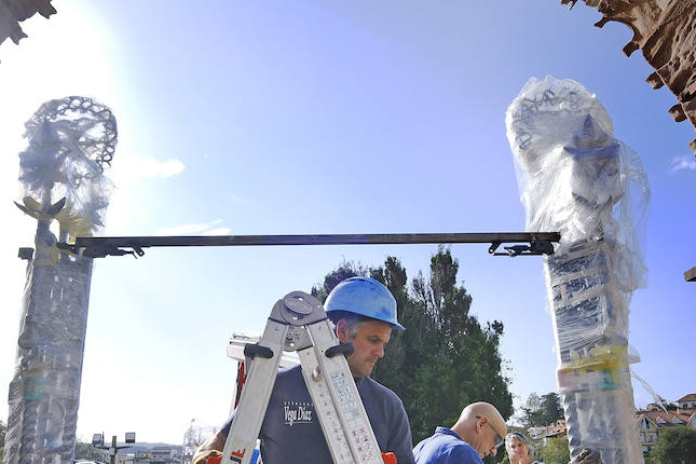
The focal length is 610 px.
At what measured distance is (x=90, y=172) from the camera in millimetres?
3678

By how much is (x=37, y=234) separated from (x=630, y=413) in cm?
340

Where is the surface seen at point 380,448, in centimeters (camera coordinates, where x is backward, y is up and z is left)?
(-269, -99, -13)

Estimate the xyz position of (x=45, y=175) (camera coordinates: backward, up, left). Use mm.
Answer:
(-3552, 330, 1843)

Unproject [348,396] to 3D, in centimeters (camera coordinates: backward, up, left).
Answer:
(-252, -70, 1)

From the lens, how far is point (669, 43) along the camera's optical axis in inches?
191

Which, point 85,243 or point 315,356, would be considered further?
point 85,243

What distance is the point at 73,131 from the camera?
3.74 m

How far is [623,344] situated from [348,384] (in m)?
1.52

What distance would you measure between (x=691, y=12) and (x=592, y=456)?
3.29 m

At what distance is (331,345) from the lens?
265cm

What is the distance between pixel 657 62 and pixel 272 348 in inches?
159

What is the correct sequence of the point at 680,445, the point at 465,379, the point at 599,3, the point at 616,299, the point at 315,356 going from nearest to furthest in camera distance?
the point at 315,356, the point at 616,299, the point at 599,3, the point at 465,379, the point at 680,445

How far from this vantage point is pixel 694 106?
4647 millimetres

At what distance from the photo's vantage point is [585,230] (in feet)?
11.1

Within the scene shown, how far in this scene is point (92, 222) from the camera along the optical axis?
3.58m

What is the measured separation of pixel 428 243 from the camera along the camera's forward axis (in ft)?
12.1

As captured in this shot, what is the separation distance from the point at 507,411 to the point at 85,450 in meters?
29.7

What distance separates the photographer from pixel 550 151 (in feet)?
12.0

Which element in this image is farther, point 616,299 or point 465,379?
point 465,379

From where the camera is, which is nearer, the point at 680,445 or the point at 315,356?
the point at 315,356

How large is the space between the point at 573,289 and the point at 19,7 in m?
4.55

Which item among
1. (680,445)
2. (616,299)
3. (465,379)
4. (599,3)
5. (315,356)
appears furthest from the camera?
(680,445)
